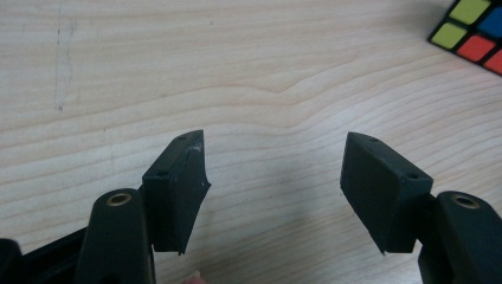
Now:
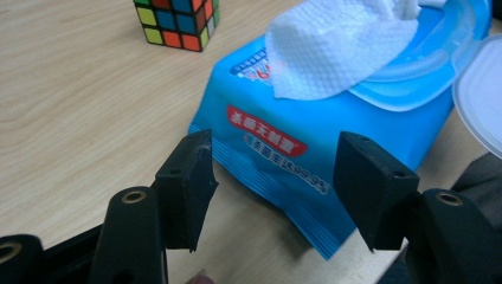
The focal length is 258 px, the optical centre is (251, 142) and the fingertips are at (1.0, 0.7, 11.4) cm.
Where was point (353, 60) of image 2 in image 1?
out of view
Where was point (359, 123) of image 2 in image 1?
out of view
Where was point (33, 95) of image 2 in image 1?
[296, 65]
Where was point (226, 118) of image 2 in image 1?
out of view
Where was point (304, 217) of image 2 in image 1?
out of view
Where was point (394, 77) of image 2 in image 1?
out of view
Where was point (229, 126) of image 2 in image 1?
out of view
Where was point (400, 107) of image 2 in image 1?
out of view
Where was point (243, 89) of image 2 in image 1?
out of view
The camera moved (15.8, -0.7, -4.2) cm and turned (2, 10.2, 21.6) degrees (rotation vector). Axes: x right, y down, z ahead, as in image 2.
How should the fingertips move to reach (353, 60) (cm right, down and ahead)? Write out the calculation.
Match in image 1: out of view, so can't triangulate
Estimated depth ≈ 13.4 cm
Right of the camera = (x - centre x) × depth / focal length = (353 - 251) × 13.4 / 258 = 5.3 cm
Down from the camera = (y - centre y) × depth / focal length = (60 - 142) × 13.4 / 258 = -4.3 cm
From the fingertips = (right, down, depth) - fingertips = (5.3, -4.3, 13.4) - (1.0, 0.7, 11.4) = (4.3, -5.0, 2.0) cm
If I closed now, would that point be between the fingertips? no
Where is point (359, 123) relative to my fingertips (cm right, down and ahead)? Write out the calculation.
Match in image 1: out of view, so can't triangulate
Estimated depth ≈ 12.0 cm
Right of the camera = (x - centre x) × depth / focal length = (359 - 251) × 12.0 / 258 = 5.0 cm
Down from the camera = (y - centre y) × depth / focal length = (123 - 142) × 12.0 / 258 = -0.9 cm
From the fingertips = (right, down, depth) - fingertips = (5.0, -0.9, 12.0) - (1.0, 0.7, 11.4) = (4.0, -1.6, 0.6) cm
If I closed now, would that point be between the fingertips? maybe
